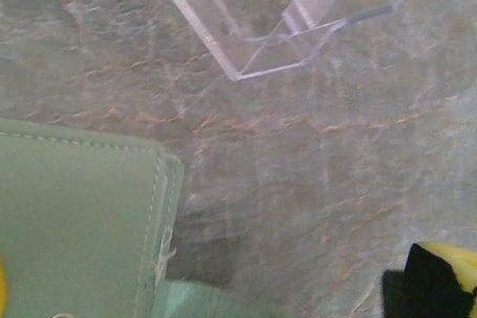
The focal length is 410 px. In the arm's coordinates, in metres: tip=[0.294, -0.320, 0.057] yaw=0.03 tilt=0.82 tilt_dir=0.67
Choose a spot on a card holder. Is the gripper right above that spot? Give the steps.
Card holder: pixel (15, 206)
Going straight down, the gripper lands at: (136, 237)
Gap right in the image: about -0.033 m
Gap up in the image: about 0.013 m
Image right, in the arm's axes = (cos(yaw), sin(yaw)) = (cos(0.03), sin(0.03)) = (1.000, 0.030)
Image up, in the arm's axes = (-sin(yaw), cos(yaw)) = (-0.030, 1.000)
Move = gap right * image right + gap up * image up = -0.033 * (1.000, 0.030) + 0.013 * (-0.030, 1.000) = (-0.033, 0.012) m
New position = tip + move = (0.294, -0.320) + (-0.033, 0.012) = (0.261, -0.308) m
Distance to move = sqrt((-0.033)^2 + 0.012^2) = 0.035 m
Lined up (within 0.02 m)? 0.035 >= 0.02, so no
